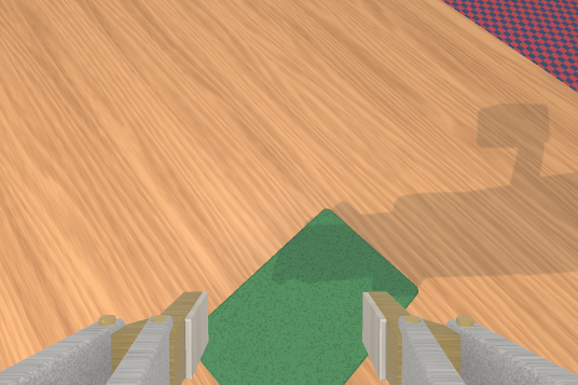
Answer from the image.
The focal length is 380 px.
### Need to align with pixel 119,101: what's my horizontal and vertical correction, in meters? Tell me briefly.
You point straight at pixel 119,101 after moving 0.13 m left and 0.11 m up.

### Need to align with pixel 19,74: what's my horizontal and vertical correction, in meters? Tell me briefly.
You point straight at pixel 19,74 after moving 0.22 m left and 0.13 m up.

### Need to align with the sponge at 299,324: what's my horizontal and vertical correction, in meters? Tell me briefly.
You point straight at the sponge at 299,324 after moving 0.01 m right and 0.03 m down.

